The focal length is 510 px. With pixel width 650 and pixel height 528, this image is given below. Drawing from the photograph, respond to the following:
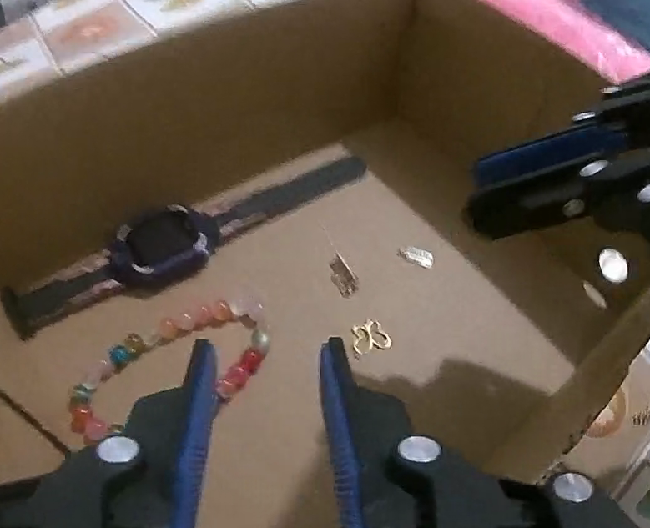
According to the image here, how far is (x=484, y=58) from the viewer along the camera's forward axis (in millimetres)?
272

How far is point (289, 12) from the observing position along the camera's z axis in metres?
0.238

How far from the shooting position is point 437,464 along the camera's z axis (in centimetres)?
7.6

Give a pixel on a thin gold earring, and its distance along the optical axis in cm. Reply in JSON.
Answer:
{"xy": [340, 273], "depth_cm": 27.1}

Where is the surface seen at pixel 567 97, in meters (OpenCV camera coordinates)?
(0.131, -0.085, 0.241)

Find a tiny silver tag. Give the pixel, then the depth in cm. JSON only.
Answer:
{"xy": [416, 254], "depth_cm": 28.3}

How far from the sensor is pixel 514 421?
0.230 metres

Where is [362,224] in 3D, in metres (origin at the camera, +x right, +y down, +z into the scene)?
(0.022, -0.022, 0.292)

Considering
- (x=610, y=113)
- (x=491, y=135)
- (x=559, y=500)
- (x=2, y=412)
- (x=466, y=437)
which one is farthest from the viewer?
(x=491, y=135)

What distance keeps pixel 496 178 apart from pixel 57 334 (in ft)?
0.700

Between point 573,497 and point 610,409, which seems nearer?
point 573,497

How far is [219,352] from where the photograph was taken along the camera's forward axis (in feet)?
0.775

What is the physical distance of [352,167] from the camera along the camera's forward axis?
0.318 metres

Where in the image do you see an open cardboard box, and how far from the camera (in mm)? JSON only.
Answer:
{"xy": [181, 65], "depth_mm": 221}

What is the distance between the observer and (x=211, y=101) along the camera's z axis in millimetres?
246

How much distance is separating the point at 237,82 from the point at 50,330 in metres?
0.160

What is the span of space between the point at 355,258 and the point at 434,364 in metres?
0.072

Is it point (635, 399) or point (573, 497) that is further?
point (635, 399)

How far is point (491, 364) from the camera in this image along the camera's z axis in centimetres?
24.7

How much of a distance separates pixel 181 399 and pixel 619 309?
0.874ft
